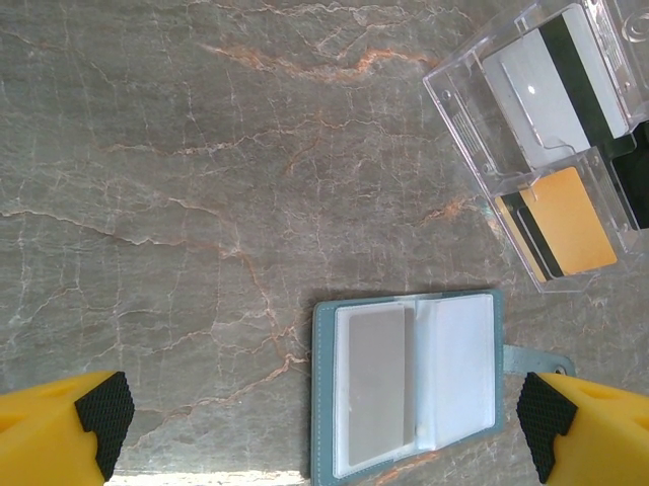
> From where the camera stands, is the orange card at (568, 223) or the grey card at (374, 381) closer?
The grey card
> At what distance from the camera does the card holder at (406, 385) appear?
Approximately 0.244m
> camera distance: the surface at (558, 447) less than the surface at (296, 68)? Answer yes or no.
Yes
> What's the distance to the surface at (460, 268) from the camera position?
Approximately 0.281m
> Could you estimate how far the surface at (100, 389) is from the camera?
Approximately 0.082m
